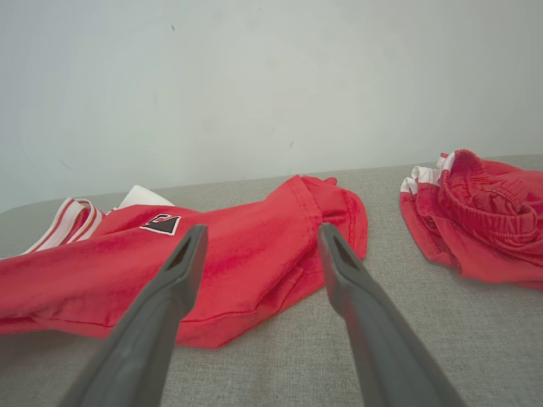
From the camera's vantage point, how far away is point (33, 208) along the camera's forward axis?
0.48 meters

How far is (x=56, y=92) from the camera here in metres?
0.57

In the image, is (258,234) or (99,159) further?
(99,159)

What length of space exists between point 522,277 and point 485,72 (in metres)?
0.42

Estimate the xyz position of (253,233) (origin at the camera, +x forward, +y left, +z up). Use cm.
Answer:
(23.5, 1.5, -2.6)

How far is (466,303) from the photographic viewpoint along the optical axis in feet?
0.62

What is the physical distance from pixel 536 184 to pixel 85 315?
37.9 cm

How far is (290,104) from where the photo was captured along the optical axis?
0.52m

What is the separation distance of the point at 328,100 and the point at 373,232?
0.32 meters

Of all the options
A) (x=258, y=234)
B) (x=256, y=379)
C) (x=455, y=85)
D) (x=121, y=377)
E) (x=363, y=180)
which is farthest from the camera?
(x=455, y=85)

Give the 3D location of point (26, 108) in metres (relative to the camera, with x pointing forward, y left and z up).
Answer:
(0.601, 0.553, 0.214)

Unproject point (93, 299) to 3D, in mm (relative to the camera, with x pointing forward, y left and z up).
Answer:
(191, 125, -68)

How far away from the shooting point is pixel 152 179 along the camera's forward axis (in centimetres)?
64.4

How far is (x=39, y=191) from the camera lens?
2.371 feet

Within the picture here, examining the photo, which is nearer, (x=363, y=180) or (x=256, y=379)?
(x=256, y=379)

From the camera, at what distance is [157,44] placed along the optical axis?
497 mm

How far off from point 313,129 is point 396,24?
0.21 metres

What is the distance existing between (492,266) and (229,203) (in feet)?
0.90

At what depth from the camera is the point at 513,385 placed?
0.15 meters

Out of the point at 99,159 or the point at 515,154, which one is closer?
the point at 515,154

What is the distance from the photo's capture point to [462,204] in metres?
0.22

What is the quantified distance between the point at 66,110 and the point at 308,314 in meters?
0.68

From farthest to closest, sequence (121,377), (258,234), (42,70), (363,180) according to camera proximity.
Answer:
(42,70)
(363,180)
(258,234)
(121,377)
